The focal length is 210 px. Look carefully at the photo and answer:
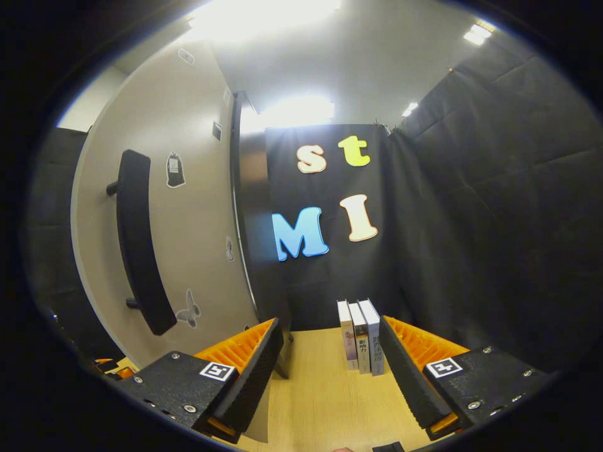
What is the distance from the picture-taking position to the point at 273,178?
3.792 ft

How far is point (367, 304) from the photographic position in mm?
473

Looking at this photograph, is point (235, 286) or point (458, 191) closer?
point (235, 286)

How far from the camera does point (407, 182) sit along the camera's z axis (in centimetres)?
92.1

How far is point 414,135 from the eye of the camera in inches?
33.45

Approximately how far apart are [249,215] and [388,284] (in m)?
0.84

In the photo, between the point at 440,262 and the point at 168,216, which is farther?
the point at 440,262

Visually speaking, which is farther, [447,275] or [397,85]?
[397,85]

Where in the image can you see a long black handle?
[139,245]

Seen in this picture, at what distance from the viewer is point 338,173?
114.7cm

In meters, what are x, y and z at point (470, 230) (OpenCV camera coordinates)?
(0.596, 0.015, 0.536)

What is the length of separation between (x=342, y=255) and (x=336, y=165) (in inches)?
24.00

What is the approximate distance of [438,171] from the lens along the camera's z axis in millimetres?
695

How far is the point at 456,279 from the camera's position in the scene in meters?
0.58

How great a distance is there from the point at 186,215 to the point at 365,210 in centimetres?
97.2

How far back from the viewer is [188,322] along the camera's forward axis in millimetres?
176

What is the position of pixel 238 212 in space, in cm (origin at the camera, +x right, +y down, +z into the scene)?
(-12.6, -3.1, 38.8)

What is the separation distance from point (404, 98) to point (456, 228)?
112.42 inches
